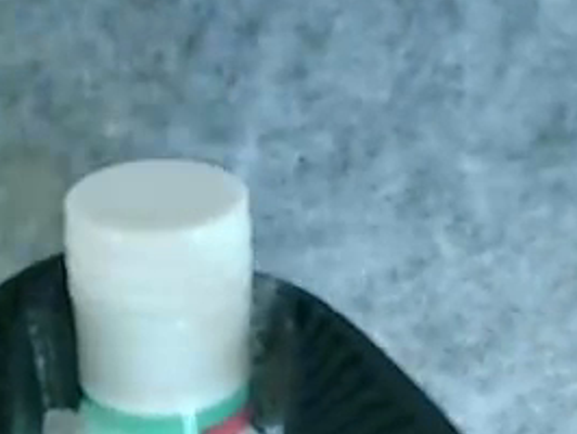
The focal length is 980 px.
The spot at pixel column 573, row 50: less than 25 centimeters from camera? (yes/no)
Yes.
